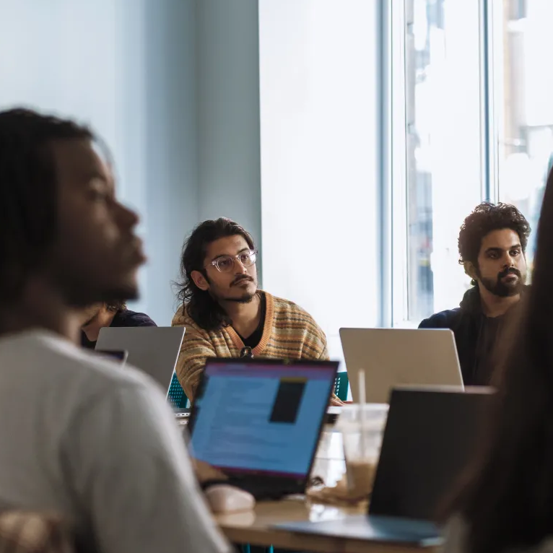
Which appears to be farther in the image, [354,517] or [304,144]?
[304,144]

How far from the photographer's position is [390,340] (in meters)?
2.45

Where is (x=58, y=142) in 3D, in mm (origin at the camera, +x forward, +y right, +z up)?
(1159, -236, 145)

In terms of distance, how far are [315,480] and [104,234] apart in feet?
3.04

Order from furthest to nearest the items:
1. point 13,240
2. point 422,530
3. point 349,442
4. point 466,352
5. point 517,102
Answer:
point 517,102, point 466,352, point 349,442, point 422,530, point 13,240

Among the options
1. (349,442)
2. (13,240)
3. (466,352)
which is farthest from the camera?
(466,352)

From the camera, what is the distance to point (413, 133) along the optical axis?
5278 mm

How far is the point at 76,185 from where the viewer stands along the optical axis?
1.16m

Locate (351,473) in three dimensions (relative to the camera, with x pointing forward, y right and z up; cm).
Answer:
(178, 12, -33)

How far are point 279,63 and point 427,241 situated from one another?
1122 millimetres

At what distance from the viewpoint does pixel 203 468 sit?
186 centimetres

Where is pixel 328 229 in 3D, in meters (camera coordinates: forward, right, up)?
(5.11, 0.25, 0.22)

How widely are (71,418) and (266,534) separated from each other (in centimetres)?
63

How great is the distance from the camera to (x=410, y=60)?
5.32 m

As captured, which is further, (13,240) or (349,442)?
(349,442)

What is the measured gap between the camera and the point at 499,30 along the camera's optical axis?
4859mm

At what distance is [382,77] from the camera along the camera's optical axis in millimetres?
5376

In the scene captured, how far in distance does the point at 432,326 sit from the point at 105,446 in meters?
2.70

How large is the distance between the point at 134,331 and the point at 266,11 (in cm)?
257

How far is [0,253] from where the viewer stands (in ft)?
3.66

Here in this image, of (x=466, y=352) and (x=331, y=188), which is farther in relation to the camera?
(x=331, y=188)

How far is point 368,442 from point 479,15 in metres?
3.53

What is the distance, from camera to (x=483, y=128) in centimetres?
490
